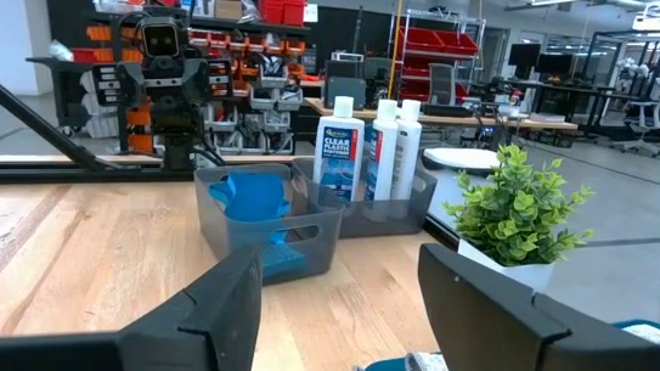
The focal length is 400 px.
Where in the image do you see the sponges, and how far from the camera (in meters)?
(249, 200), 0.469 meters

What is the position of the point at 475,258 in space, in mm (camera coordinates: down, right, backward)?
(73, 144, -396)

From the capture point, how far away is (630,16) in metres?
5.018

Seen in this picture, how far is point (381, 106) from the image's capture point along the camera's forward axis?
22.87 inches

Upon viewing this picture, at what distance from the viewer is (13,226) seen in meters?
0.484

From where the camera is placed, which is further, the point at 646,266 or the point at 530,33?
the point at 530,33

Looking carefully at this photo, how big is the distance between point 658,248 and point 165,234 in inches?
131.54

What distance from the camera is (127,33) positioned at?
7.787 ft

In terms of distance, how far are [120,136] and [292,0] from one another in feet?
4.793

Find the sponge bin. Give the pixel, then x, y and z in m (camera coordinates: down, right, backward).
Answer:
(320,245), at (0.067, -0.011, -0.439)

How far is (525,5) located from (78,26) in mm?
5007

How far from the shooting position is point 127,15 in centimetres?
230.5

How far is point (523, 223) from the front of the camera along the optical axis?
350mm

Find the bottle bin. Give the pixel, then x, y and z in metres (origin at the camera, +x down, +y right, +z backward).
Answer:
(391, 214), at (0.041, 0.086, -0.557)

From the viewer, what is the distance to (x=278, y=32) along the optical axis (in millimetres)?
2164

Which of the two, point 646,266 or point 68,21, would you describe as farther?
point 68,21

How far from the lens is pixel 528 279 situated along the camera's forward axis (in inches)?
14.65

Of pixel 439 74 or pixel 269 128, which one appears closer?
pixel 269 128

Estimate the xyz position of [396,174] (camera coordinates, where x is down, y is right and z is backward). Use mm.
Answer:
(-16, 98, -587)

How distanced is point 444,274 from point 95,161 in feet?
2.360
